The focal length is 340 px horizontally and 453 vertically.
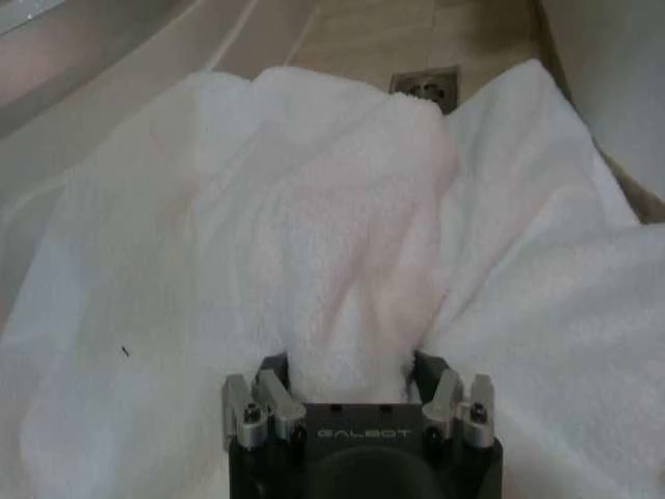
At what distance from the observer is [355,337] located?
7.63 inches

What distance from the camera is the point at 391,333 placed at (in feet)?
0.70

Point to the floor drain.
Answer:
[427,84]

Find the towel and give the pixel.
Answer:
[353, 230]

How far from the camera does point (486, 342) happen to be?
213 mm

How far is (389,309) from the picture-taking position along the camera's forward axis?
212mm

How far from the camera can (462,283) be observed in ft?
0.76

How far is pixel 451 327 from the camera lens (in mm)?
231

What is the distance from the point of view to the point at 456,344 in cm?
22.3
